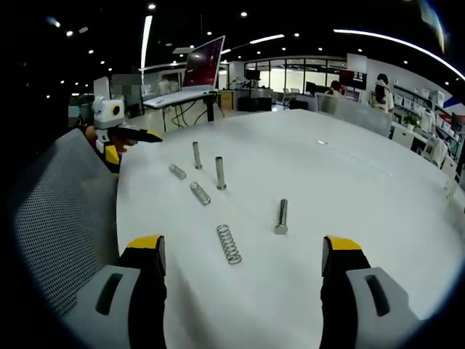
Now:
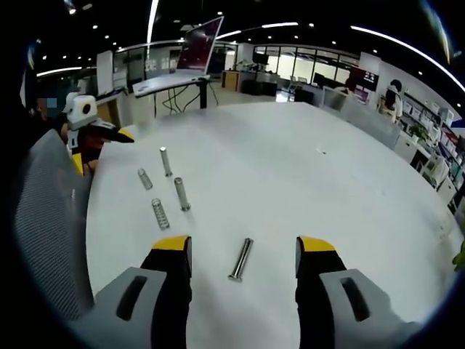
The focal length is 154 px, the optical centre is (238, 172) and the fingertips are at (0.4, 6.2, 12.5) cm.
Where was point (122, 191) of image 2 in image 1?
[156, 183]
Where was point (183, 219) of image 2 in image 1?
[221, 195]
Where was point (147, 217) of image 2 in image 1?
[187, 198]
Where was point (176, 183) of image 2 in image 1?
[217, 161]
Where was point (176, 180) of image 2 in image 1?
[217, 158]
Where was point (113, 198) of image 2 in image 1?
[147, 189]
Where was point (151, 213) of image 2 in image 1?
[189, 195]
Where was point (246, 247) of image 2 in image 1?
[283, 205]
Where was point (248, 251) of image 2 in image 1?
[285, 207]
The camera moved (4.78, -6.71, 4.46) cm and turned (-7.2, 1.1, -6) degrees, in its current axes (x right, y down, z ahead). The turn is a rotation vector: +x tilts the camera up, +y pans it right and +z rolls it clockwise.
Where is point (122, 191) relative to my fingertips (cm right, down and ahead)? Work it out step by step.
Same point in image 1: (156, 183)
Lens distortion: too large to triangulate
Depth ≈ 23.4 cm
Right of the camera ≈ -22.3 cm
Down from the camera ≈ 3.6 cm
Offset = (right, down, depth) − fingertips = (-22.3, 3.6, 23.4) − (0.4, 6.2, 12.5) = (-22.7, -2.6, 10.9) cm
If I closed now, would that point be between the fingertips? no
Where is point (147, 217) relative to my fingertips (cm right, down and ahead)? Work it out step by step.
Same point in image 1: (187, 198)
Lens distortion: too large to triangulate
Depth ≈ 20.1 cm
Right of the camera ≈ -14.0 cm
Down from the camera ≈ 6.9 cm
Offset = (right, down, depth) − fingertips = (-14.0, 6.9, 20.1) − (0.4, 6.2, 12.5) = (-14.4, 0.7, 7.6) cm
If I closed now, would that point be between the fingertips? no
